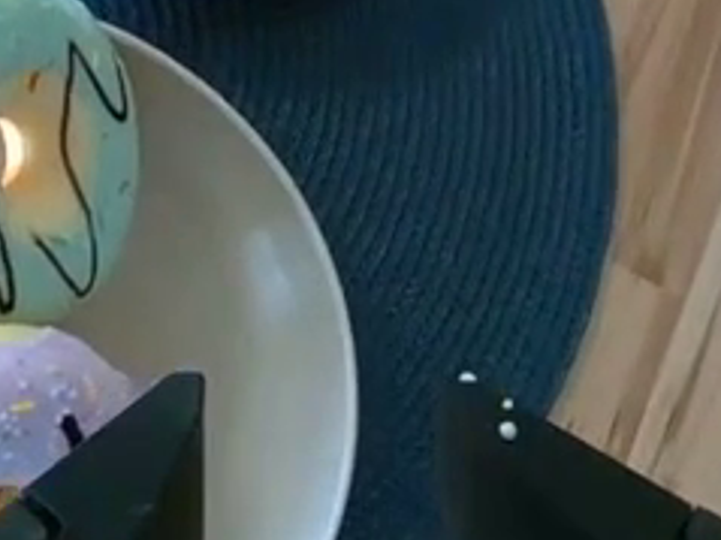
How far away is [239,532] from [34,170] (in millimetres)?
107

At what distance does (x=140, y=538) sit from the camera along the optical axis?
0.067 m

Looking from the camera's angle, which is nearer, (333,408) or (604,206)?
(333,408)

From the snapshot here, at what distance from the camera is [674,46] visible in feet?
1.133

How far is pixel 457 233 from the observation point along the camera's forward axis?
0.303 m

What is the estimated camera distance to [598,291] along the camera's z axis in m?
0.318

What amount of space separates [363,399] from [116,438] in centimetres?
20.1

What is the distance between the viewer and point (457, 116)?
1.017 feet

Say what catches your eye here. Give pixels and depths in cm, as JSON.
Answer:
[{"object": "cream plate", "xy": [279, 312], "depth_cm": 26.0}]

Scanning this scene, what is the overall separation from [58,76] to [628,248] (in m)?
0.191

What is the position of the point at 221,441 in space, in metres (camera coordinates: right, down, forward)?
(-0.038, 0.046, 0.259)

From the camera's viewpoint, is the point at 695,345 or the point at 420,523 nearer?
the point at 420,523

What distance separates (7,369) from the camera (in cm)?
18.9

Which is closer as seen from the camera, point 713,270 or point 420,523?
point 420,523

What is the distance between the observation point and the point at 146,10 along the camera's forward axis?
283mm

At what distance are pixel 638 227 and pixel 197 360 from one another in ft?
0.502

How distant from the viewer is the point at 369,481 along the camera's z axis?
28.0cm

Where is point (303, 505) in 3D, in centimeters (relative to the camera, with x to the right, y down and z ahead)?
(-1.5, 6.0, 25.1)
